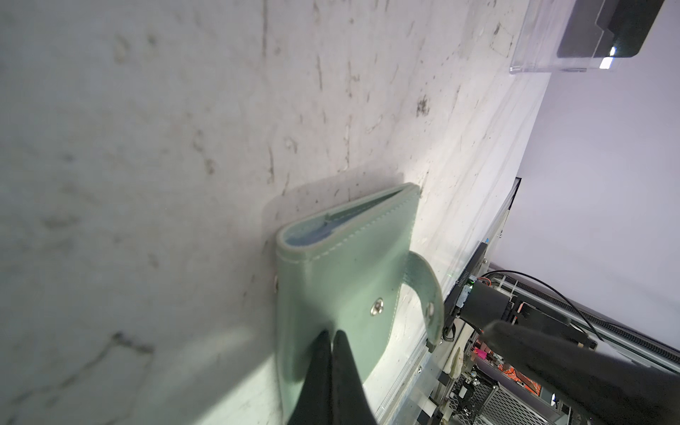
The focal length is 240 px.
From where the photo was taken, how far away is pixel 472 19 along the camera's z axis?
0.10m

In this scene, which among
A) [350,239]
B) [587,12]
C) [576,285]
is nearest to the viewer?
[350,239]

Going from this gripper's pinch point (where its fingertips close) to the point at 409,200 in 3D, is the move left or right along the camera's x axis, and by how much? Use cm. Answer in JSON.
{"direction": "right", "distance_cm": 3.4}

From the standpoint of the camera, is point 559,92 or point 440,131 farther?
point 559,92

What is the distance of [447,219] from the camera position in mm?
182

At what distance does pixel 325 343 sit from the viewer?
84mm

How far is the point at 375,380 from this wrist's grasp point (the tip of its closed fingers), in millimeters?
138

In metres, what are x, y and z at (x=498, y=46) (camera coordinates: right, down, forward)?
(0.096, -0.089, 0.138)

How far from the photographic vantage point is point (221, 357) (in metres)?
0.07

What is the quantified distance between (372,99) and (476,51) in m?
0.08

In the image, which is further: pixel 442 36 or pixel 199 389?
pixel 442 36

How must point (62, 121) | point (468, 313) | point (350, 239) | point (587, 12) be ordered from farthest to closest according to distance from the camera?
point (468, 313) > point (587, 12) > point (350, 239) > point (62, 121)

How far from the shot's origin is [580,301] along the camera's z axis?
576mm

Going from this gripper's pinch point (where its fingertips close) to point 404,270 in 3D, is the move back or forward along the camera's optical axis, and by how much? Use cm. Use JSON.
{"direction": "forward", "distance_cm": 4.4}

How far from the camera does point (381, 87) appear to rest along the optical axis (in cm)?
7.6

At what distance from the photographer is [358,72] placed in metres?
0.07

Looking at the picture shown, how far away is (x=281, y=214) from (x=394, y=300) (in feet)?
0.36

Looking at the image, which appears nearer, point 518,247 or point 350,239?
point 350,239

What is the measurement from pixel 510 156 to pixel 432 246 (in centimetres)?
25.5

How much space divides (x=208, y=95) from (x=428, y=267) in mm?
125

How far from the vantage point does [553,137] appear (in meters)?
0.47

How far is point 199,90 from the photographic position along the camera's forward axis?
0.141 feet

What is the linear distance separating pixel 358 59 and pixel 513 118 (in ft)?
0.83

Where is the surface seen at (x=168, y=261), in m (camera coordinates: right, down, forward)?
(-0.034, 0.010, 0.049)

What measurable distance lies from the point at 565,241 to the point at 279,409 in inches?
27.46

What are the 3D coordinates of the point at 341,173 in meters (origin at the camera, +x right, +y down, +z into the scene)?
(0.002, -0.011, 0.075)

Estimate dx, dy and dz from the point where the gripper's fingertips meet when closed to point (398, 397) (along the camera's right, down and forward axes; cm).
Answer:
(8.7, 18.6, 22.3)
